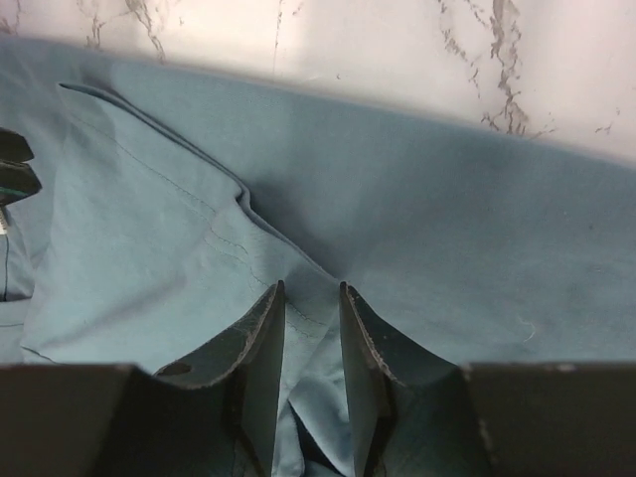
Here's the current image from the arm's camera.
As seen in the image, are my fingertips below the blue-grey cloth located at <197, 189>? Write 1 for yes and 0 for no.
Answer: 1
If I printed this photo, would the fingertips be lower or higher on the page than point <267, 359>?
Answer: higher
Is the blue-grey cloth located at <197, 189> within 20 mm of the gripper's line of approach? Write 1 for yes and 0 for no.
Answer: 0
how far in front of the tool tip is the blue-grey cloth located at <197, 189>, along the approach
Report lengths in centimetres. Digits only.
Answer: 5.4
